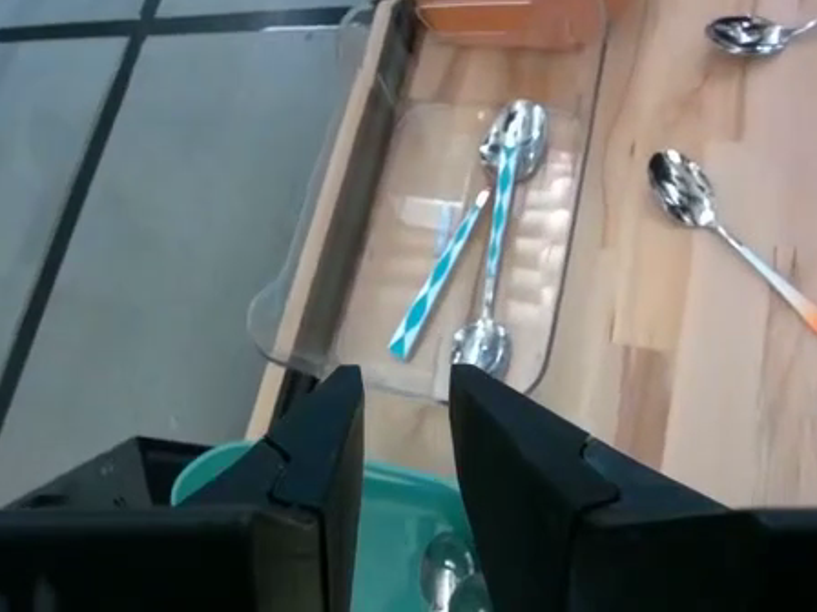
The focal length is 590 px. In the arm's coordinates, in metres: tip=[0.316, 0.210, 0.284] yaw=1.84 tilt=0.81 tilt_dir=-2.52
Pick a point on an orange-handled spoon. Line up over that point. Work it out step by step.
Orange-handled spoon: at (681, 184)
Spot straight below the gripper: (534, 491)
Gap right in the picture ≈ 0.112 m
Gap up in the picture ≈ 0.178 m
Picture right, in the arm's axes = (cos(yaw), sin(yaw)) = (cos(1.84), sin(1.84)) = (-0.266, 0.964)
Picture up, in the arm's axes = (-sin(yaw), cos(yaw)) = (-0.964, -0.266)
Move = gap right × picture right + gap up × picture up = 0.112 × (-0.266, 0.964) + 0.178 × (-0.964, -0.266) = (-0.201, 0.061) m
Goal = tip + move = (0.316, 0.210) + (-0.201, 0.061) = (0.115, 0.271) m
Length of the move = √((-0.201)² + 0.061²) = 0.210 m
Lined up already (within 0.02 m)? 0.210 ≥ 0.02, so no
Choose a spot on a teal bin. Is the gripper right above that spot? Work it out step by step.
Teal bin: at (413, 509)
Spot straight below the gripper: (534, 491)
Gap right in the picture ≈ -0.075 m
Gap up in the picture ≈ -0.008 m
Picture right, in the arm's axes = (cos(yaw), sin(yaw)) = (cos(1.84), sin(1.84)) = (-0.266, 0.964)
Picture up, in the arm's axes = (-sin(yaw), cos(yaw)) = (-0.964, -0.266)
Move = gap right × picture right + gap up × picture up = -0.075 × (-0.266, 0.964) + (-0.008) × (-0.964, -0.266) = (0.028, -0.070) m
Goal = tip + move = (0.316, 0.210) + (0.028, -0.070) = (0.344, 0.140) m
Length of the move = √(0.028² + (-0.070)²) = 0.075 m
Lined up (within 0.02 m)? 0.075 ≥ 0.02, so no
